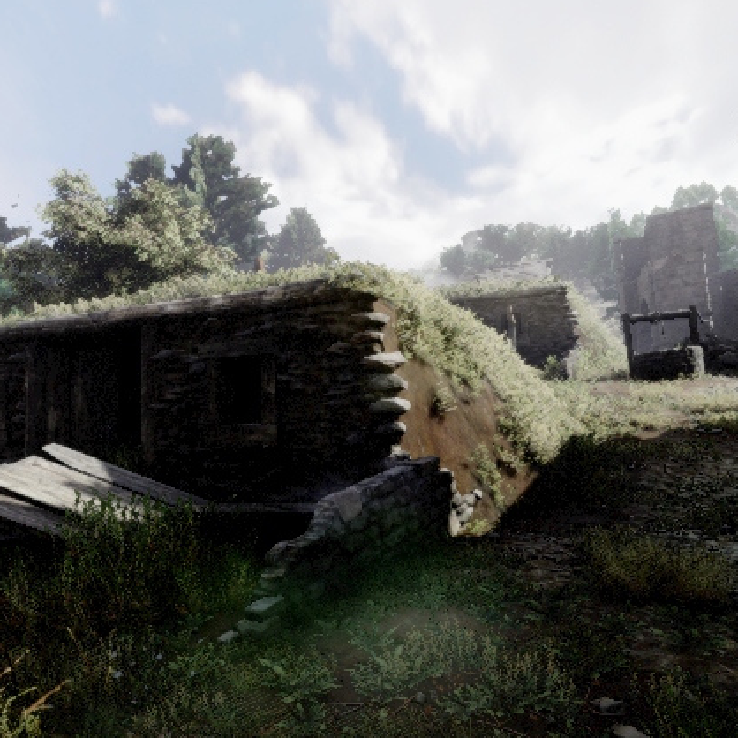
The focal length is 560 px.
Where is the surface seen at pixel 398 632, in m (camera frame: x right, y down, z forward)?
(0.20, 1.76, 3.59)

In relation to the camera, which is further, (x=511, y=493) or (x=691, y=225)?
(x=691, y=225)

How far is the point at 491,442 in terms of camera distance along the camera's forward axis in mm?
7499

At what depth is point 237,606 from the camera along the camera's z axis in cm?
412

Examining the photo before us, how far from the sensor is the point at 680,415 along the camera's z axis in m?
11.7

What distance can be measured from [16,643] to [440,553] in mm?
3480

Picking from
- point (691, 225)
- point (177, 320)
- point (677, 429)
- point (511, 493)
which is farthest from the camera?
point (691, 225)

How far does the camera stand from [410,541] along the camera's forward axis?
528 centimetres

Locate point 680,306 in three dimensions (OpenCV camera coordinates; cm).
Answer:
(1783, -348, 3210)

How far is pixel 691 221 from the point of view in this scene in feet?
127

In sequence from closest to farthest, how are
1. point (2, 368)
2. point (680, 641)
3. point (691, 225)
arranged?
point (680, 641), point (2, 368), point (691, 225)

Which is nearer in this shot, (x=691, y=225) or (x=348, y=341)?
(x=348, y=341)

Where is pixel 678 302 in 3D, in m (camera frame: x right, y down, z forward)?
(17.73, -3.68, 32.12)

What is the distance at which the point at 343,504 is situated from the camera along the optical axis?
4.36m

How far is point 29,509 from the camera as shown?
16.8ft

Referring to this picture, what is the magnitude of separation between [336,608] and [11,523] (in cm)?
300

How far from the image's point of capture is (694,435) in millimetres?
10350

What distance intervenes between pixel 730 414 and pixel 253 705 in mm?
11854

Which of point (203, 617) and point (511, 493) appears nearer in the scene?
point (203, 617)

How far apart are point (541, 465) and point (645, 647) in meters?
4.66

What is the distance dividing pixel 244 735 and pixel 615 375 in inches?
648

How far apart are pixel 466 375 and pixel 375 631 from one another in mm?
4818

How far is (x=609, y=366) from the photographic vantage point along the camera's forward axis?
19.6m
